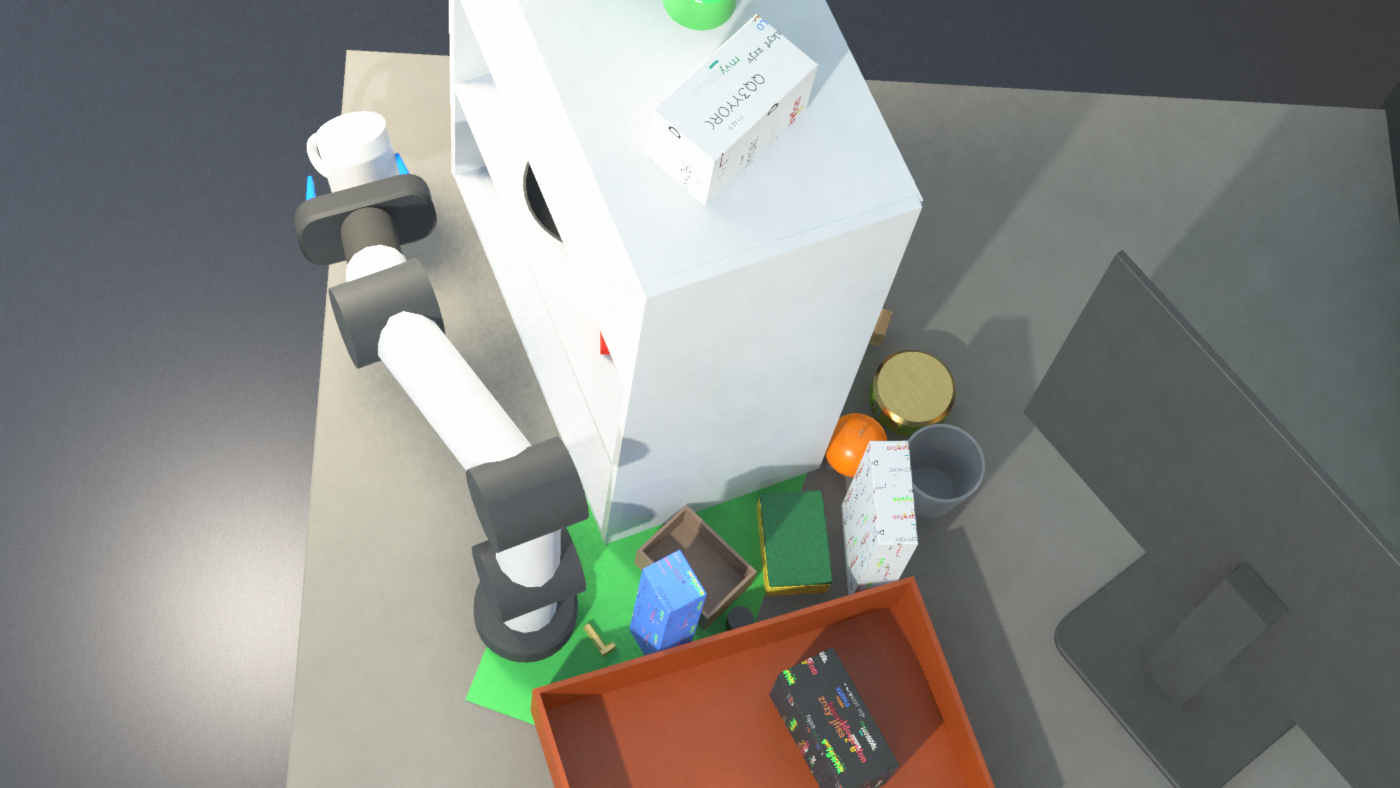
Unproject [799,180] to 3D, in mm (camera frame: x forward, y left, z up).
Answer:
(1773, -77, 166)

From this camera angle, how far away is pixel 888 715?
7.211 feet

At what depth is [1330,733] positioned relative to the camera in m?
2.052

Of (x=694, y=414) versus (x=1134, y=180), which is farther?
(x=1134, y=180)

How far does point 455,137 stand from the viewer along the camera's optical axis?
2299 millimetres

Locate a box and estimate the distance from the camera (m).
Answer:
(832,724), 2.110 m

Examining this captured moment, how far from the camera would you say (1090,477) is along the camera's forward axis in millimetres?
2154

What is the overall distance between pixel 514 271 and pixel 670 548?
13.14 inches

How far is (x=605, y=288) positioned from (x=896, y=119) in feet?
2.113

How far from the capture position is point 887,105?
2468 millimetres

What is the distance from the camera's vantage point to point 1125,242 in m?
2.430

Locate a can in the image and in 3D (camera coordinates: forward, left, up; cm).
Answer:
(911, 392), at (229.9, -21.3, 0.2)

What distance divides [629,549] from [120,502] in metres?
0.896

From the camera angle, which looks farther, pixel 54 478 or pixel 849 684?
pixel 54 478

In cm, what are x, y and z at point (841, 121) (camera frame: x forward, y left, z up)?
(179.7, -11.2, 21.5)

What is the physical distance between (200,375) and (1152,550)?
1339 mm

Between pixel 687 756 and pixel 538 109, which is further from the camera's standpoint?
pixel 687 756

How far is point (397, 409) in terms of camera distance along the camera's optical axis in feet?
7.473

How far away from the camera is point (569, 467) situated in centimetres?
191.1
